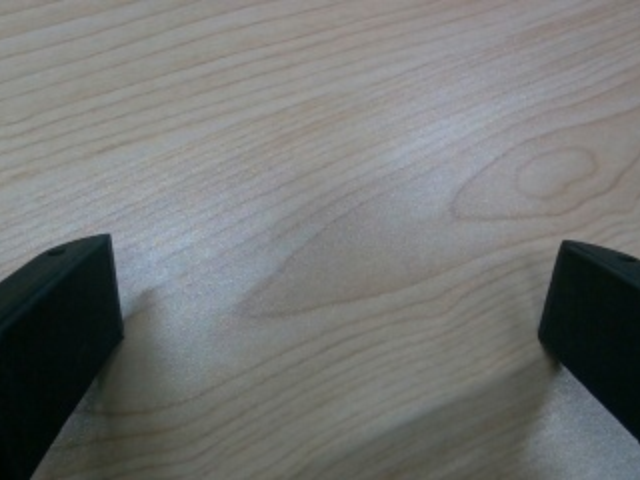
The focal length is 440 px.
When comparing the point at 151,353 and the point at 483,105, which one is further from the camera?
the point at 483,105

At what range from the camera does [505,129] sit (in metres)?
0.124

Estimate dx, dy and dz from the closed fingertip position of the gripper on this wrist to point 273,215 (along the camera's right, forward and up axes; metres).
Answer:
(-0.014, -0.005, 0.014)

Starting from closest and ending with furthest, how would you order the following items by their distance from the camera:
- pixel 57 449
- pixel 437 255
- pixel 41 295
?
pixel 41 295 < pixel 57 449 < pixel 437 255

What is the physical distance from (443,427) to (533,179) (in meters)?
0.068

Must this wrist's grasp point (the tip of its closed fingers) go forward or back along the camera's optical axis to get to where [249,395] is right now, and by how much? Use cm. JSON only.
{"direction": "back", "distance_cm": 2.3}

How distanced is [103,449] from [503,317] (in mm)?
90

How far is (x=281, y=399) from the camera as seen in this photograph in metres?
0.091

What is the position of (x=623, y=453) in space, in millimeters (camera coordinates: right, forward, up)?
(61, 91, -43)

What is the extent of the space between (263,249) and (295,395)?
0.034m

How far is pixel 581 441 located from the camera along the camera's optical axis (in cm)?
9.1

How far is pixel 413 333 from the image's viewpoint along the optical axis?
98mm

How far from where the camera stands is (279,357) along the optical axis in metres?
0.094

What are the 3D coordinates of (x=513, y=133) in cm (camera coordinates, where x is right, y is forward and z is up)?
(5.3, 12.4, 3.0)

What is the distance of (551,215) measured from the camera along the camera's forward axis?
113 mm

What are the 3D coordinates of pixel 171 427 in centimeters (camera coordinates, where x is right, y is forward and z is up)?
(-3.1, 8.7, -3.8)

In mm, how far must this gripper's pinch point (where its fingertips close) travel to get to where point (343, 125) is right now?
41

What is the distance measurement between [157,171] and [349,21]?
3.08 inches

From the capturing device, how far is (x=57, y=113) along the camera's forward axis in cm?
11.8

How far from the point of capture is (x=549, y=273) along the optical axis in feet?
0.349

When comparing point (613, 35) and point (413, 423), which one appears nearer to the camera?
point (413, 423)

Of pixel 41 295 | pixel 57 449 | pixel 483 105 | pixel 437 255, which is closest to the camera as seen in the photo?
pixel 41 295

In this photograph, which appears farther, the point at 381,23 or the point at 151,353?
the point at 381,23

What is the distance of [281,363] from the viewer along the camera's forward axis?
0.094m

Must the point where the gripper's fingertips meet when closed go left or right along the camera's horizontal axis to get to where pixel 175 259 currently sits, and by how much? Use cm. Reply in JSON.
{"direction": "left", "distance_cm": 3.6}

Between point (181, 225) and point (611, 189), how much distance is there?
11.1 centimetres
